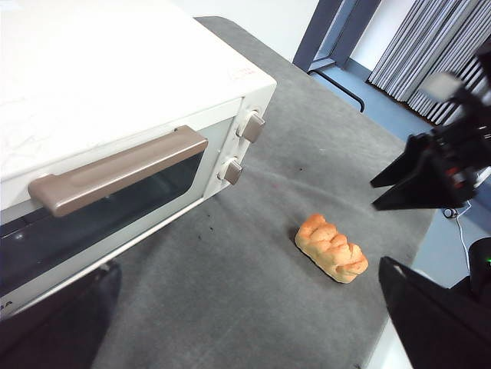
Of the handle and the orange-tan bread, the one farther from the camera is the orange-tan bread.
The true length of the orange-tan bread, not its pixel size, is 0.10 m.
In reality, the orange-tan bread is 0.06 m wide.
